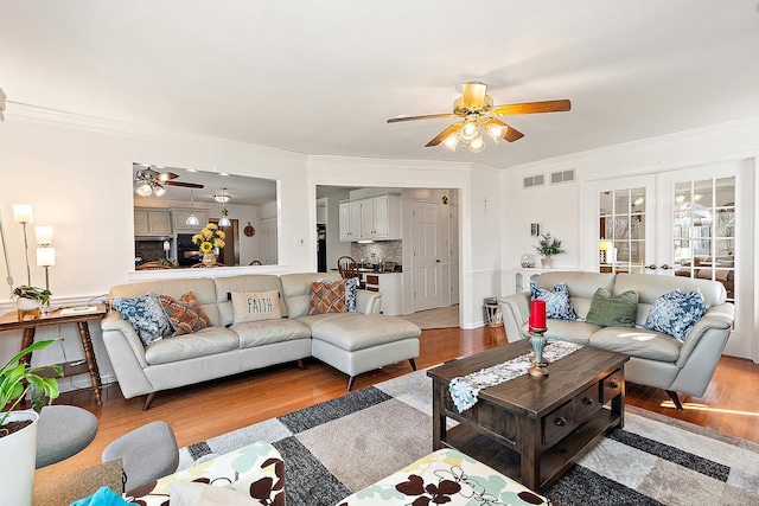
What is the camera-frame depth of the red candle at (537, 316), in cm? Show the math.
Opposite edges: (537, 299), (537, 329)
Actual size across the line of sight ≈ 17.5 cm
Apparent size = 329 − 299 = 30 px
Focal length ≈ 370 px
Distance from the camera = focal length × actual size / apparent size = 370 × 17.5 / 30 = 215.8 cm
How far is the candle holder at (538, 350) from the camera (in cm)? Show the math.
Opposite edges: (539, 328), (538, 378)
Actual size across the line of sight ≈ 28.6 cm
Apparent size = √((539 − 538)² + (378 − 328)²) = 50 px
Distance from the camera = focal length × actual size / apparent size = 370 × 28.6 / 50 = 211.6 cm
